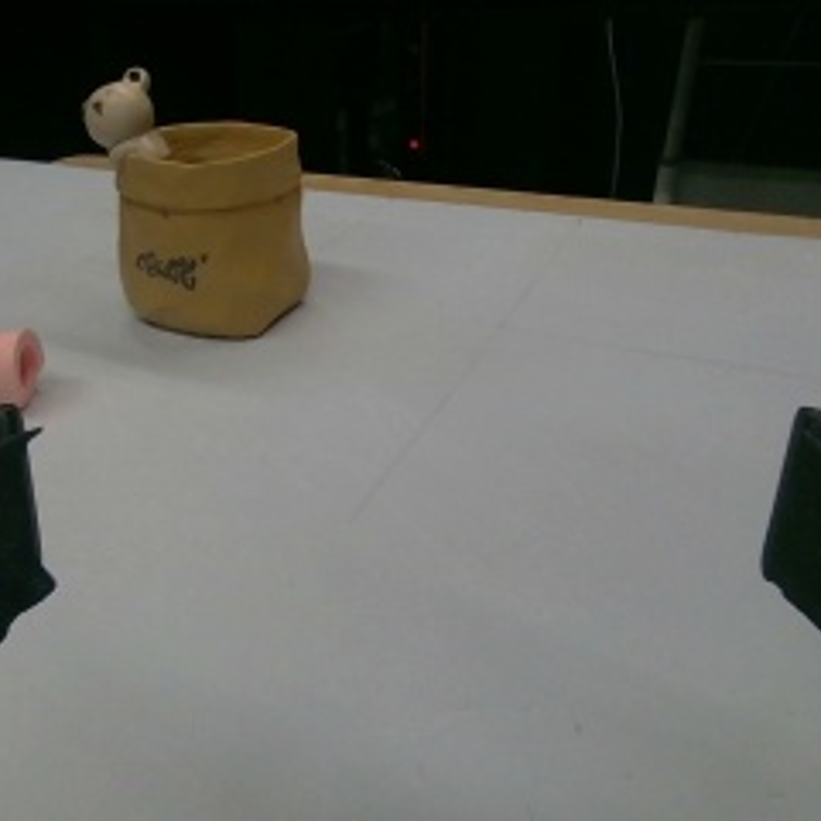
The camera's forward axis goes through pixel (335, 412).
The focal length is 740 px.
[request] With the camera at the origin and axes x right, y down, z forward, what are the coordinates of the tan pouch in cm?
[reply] [-4.9, -7.7, 29.2]
